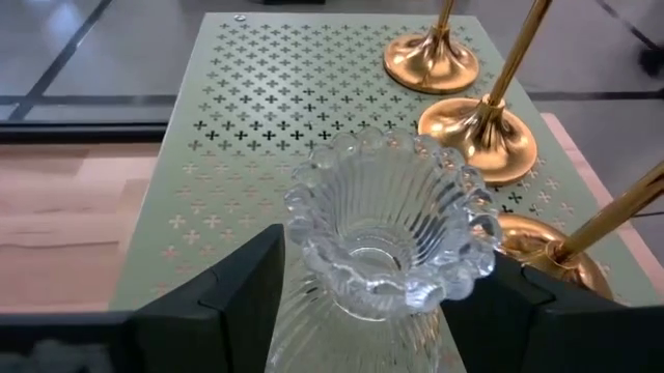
(1) To drag the gold candle stick holder @ [537, 245] away from the centre of the photo, which way should it be pulled, left or right?
Solution: right
(2) From the middle of the image, which direction, right or left, should a sideways sweep go so that it meets the gold candle stick holder @ [537, 245] on its way to the border?
Solution: right
